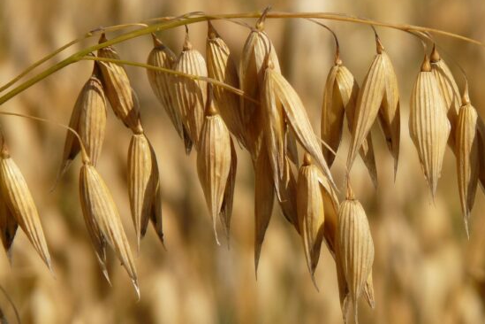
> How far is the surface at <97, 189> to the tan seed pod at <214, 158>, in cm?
roughly 1.9 cm
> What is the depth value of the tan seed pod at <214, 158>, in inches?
roughly 8.5 in
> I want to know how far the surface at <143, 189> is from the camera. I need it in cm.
roughly 22.0 cm
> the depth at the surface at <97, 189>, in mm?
roughly 215 mm
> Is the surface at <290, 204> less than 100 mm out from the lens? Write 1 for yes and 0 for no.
0
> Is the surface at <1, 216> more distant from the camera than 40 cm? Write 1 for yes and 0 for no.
0
